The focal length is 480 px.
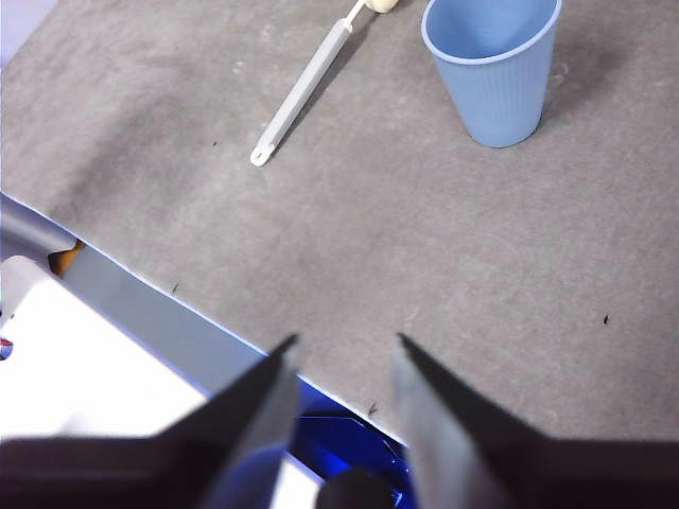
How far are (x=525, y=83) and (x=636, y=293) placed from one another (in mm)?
149

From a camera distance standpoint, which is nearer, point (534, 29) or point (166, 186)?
point (534, 29)

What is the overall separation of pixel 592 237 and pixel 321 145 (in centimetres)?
24.0

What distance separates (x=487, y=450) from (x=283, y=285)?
34.0cm

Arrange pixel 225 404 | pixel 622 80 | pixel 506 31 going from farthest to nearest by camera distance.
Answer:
pixel 622 80 → pixel 506 31 → pixel 225 404

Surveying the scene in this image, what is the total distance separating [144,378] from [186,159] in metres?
0.225

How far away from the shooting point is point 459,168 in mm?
381

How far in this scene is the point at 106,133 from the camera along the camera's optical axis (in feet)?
1.869

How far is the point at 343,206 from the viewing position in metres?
0.408

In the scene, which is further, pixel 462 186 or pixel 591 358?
pixel 462 186

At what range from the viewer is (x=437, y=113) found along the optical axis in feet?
1.344

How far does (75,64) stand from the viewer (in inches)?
25.96

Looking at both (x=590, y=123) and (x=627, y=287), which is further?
(x=590, y=123)

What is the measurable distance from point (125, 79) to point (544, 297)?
1.817ft

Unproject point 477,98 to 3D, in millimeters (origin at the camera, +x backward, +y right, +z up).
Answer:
(-317, 86, 103)

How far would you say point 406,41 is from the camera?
1.493ft

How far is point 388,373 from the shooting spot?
33.8 cm

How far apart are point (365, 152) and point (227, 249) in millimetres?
152

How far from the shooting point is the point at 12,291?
0.515 metres

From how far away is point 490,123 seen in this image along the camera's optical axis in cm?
34.4

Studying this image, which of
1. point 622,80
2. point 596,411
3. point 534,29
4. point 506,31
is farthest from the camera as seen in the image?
point 622,80

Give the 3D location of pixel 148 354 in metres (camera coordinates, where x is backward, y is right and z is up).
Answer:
(-0.422, -0.175, -0.089)

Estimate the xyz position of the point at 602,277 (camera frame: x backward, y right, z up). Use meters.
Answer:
(-0.312, 0.165, -0.016)
